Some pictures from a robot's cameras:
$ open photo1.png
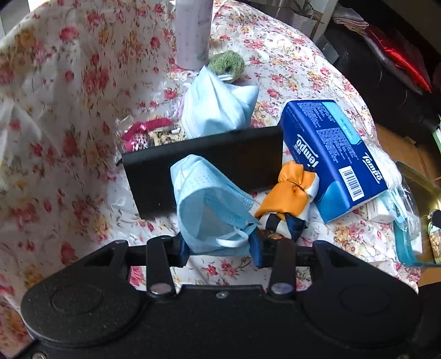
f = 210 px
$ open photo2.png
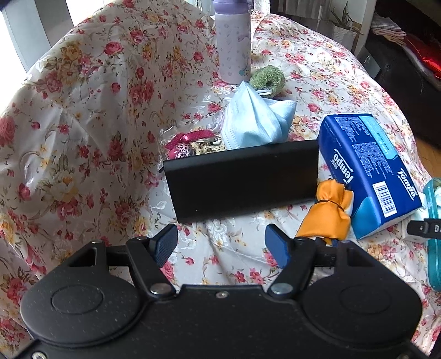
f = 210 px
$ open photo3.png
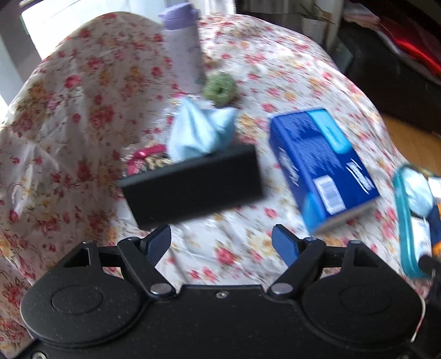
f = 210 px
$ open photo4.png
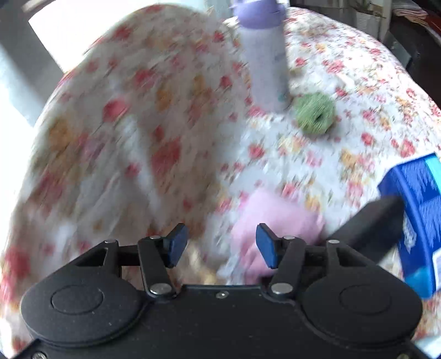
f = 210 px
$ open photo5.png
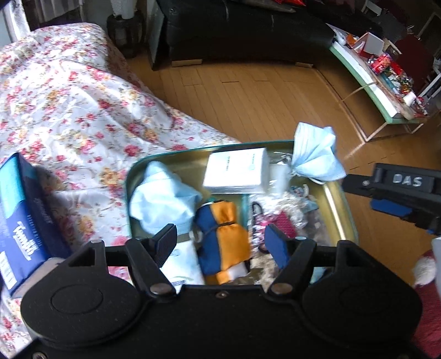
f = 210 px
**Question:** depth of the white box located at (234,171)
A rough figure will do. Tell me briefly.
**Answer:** Roughly 249 mm.

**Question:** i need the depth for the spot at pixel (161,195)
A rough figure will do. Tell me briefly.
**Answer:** Close to 216 mm.

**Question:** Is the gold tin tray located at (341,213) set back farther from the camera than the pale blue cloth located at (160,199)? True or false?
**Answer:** True.

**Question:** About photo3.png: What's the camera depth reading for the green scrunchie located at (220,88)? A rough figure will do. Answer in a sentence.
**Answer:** The camera is 335 mm from the green scrunchie located at (220,88).

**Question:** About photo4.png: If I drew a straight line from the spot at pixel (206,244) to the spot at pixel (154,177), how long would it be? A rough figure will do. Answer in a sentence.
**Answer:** My estimate is 107 mm.

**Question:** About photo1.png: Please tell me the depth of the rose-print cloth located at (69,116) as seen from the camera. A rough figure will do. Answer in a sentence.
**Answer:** The depth is 164 mm.

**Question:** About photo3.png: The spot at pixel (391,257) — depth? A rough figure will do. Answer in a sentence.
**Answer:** The spot at pixel (391,257) sits about 207 mm away.

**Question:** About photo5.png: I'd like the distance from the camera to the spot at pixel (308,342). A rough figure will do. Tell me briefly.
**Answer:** Close to 37 mm.

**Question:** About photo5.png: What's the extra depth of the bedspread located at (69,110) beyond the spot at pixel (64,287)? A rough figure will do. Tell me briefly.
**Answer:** by 222 mm

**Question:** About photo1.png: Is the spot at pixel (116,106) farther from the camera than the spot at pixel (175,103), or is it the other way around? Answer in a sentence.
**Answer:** The spot at pixel (175,103) is the more distant one.

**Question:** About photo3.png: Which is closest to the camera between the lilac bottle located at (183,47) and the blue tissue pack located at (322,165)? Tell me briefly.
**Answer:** Going with the blue tissue pack.

